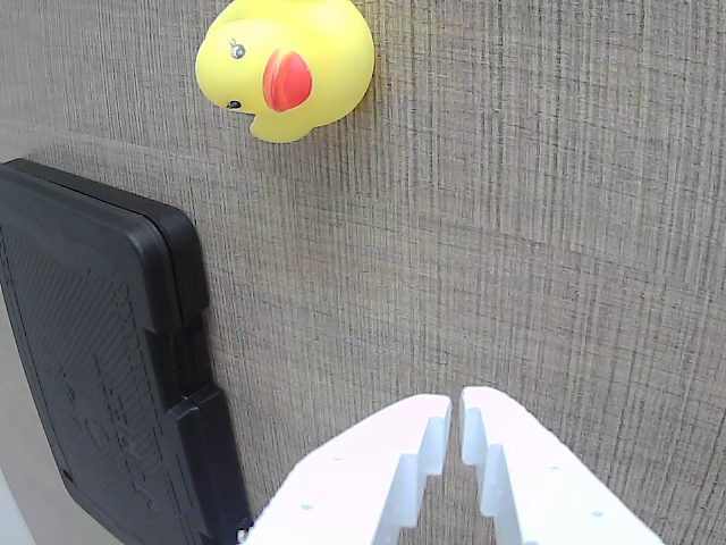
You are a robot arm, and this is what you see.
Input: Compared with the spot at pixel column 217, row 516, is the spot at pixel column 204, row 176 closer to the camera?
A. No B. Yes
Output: B.
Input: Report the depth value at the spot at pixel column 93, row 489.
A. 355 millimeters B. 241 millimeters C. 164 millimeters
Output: B.
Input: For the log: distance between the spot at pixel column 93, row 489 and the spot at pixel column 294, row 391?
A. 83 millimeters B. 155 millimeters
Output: B.
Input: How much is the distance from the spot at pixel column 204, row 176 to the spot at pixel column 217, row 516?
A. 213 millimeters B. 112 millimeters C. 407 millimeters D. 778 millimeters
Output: B.
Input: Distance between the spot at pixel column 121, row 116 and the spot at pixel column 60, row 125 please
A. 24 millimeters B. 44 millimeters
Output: B.
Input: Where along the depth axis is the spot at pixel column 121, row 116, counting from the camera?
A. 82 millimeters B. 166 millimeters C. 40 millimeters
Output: B.
